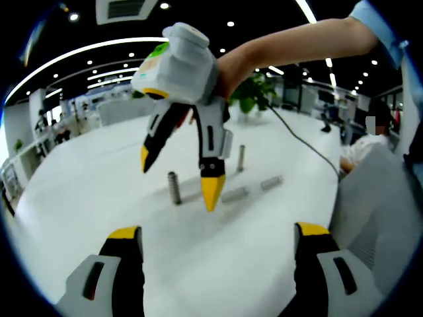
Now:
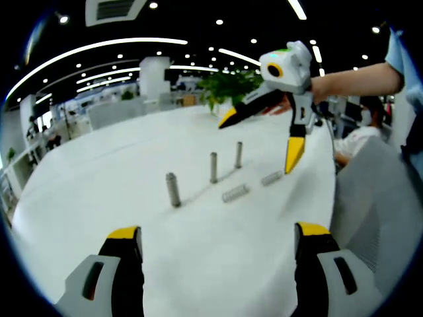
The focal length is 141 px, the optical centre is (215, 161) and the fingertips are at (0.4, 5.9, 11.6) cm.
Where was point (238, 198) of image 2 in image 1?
[237, 200]
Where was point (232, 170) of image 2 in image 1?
[234, 172]
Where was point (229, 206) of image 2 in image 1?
[229, 207]
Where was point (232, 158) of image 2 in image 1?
[235, 160]
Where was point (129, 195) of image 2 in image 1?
[133, 192]
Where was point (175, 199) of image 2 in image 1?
[176, 198]
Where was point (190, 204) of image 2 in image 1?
[191, 203]
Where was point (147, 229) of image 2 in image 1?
[148, 225]
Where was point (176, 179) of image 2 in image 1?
[177, 178]
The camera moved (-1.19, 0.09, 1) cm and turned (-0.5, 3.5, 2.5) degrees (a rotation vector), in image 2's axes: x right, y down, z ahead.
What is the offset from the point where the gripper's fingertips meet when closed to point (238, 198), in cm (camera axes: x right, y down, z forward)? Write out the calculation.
In image 1: (237, 200)
Lens distortion: small
With the camera's turn undone = (237, 200) rotated by (0.5, -3.5, -2.5) degrees = (230, 198)
Shift in x = 230 - 238 = -8 px, too small to triangulate
Estimated depth: about 22.0 cm
Right of the camera: about 3.6 cm
Down from the camera: about 6.0 cm
From the fingertips = (right, down, depth) - fingertips = (3.6, 6.0, 22.0) - (0.4, 5.9, 11.6) = (3.2, 0.1, 10.4) cm
Between the fingers? no
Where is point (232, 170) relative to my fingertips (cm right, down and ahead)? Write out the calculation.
In image 1: (234, 172)
Lens distortion: small
With the camera's turn undone = (234, 172) rotated by (0.5, -3.5, -2.5) degrees = (226, 170)
Shift in x = 226 - 232 = -6 px, too small to triangulate
Estimated depth: about 29.7 cm
Right of the camera: about 3.5 cm
Down from the camera: about 1.7 cm
From the fingertips = (right, down, depth) - fingertips = (3.5, 1.7, 29.7) - (0.4, 5.9, 11.6) = (3.1, -4.2, 18.1) cm
Between the fingers? no
